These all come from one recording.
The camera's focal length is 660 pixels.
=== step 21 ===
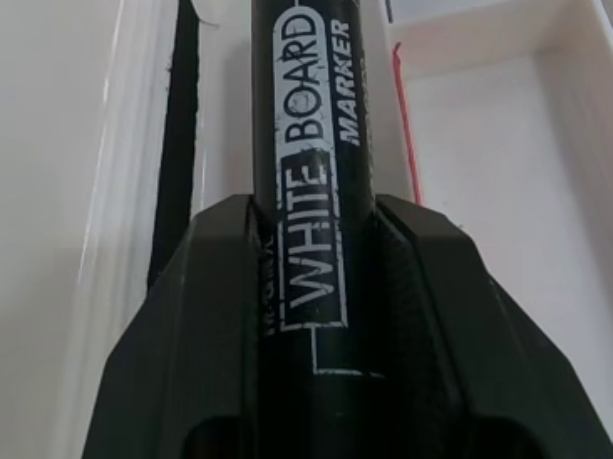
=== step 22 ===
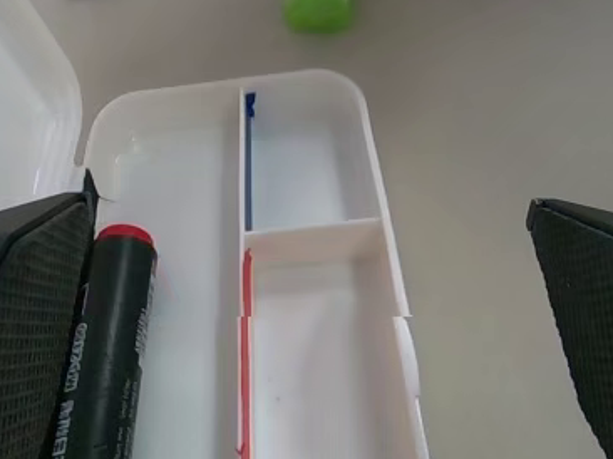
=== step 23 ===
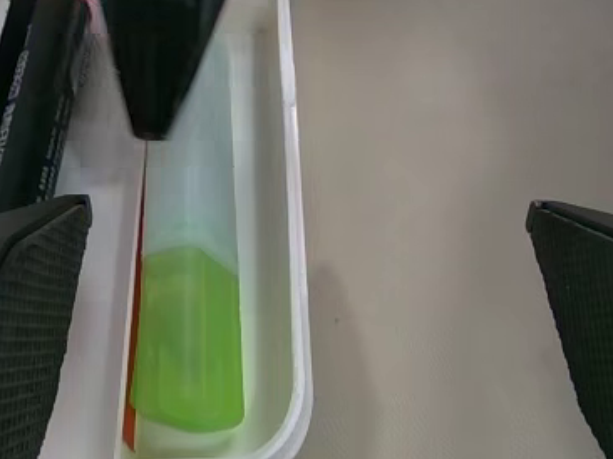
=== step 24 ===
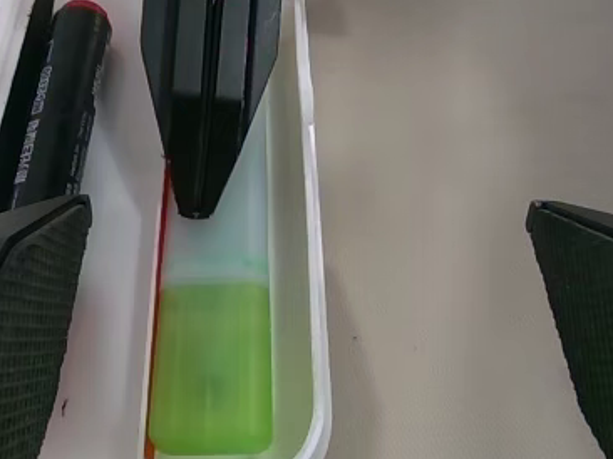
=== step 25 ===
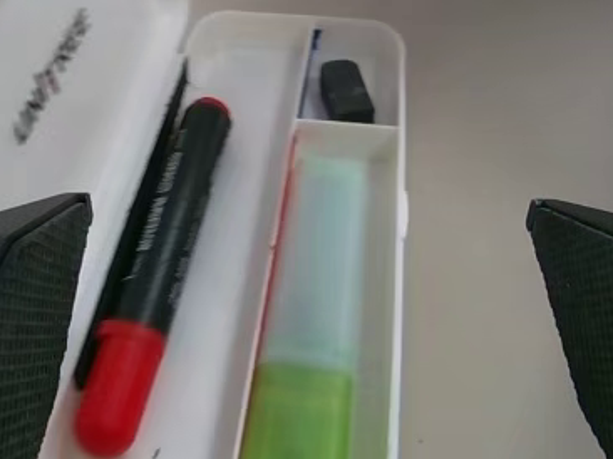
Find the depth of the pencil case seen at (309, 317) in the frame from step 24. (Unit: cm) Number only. 14.1
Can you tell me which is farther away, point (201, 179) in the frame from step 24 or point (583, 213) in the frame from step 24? point (201, 179) in the frame from step 24
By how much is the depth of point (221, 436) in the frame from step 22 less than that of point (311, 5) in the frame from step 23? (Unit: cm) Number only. 4.8
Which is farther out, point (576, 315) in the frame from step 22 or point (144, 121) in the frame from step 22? point (144, 121) in the frame from step 22
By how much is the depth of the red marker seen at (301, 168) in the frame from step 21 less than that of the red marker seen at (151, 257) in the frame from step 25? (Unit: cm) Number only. 8.0
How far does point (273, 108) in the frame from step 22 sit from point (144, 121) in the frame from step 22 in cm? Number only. 3.9
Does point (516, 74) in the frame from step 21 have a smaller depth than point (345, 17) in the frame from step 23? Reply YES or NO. YES
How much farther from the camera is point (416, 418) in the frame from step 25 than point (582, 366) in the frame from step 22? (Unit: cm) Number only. 7.0
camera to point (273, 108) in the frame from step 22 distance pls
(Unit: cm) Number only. 19.1
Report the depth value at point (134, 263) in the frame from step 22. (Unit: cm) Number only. 15.0
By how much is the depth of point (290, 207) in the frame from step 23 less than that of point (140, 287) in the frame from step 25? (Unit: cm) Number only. 2.2
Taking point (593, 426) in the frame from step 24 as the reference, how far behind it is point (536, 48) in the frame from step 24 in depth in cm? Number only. 9.2
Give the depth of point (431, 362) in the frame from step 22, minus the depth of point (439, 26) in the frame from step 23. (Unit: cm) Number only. -3.9
